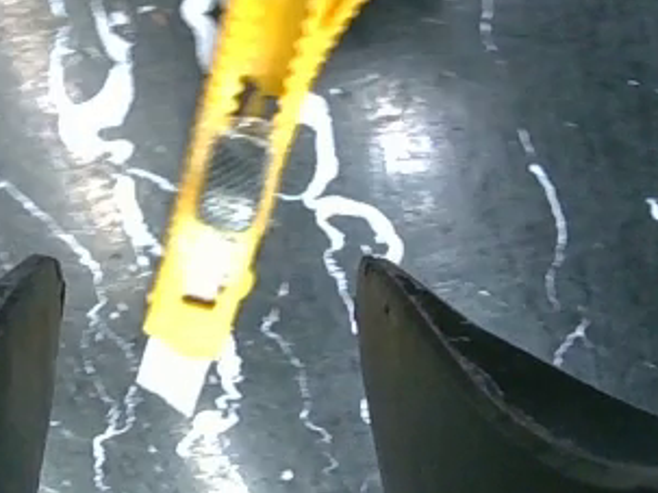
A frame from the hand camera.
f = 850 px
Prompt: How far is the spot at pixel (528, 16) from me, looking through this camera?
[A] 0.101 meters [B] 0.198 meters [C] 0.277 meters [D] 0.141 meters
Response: B

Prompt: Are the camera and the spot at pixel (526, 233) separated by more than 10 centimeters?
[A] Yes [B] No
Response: A

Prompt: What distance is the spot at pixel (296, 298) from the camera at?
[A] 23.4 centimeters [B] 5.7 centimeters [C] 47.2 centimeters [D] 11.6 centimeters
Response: A

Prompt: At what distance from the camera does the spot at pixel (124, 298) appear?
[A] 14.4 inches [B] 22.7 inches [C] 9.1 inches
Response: C

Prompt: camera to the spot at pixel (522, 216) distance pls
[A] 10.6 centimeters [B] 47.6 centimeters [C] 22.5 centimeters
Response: C

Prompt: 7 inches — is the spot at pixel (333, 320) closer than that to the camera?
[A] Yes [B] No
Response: B

